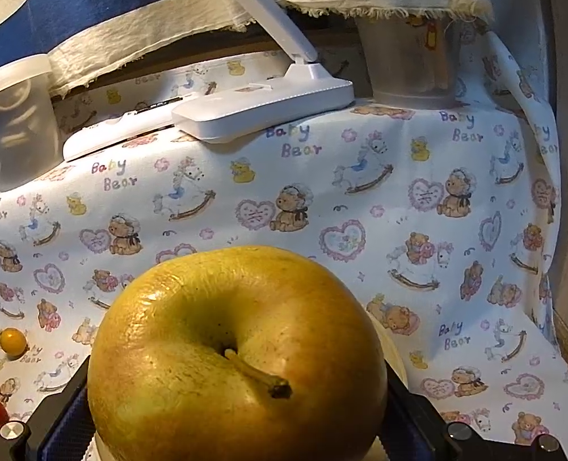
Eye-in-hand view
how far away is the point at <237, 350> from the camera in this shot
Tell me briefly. The depth of the point at <237, 350> is 8.3 cm.
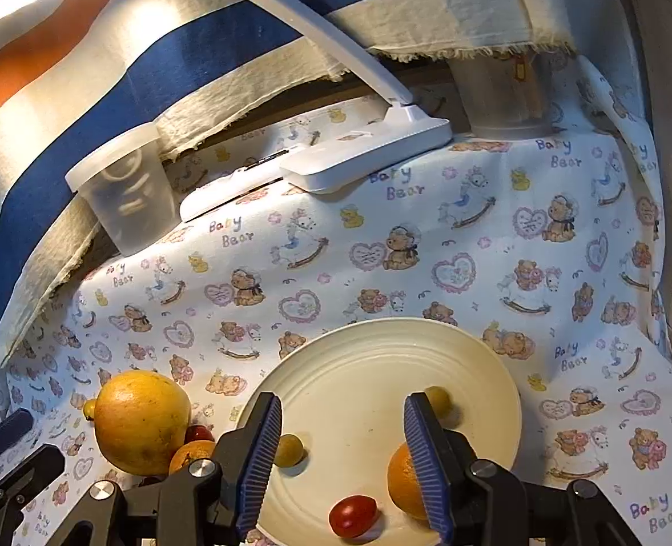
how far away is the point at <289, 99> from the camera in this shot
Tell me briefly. The depth of the point at <289, 99> is 33.4 cm.
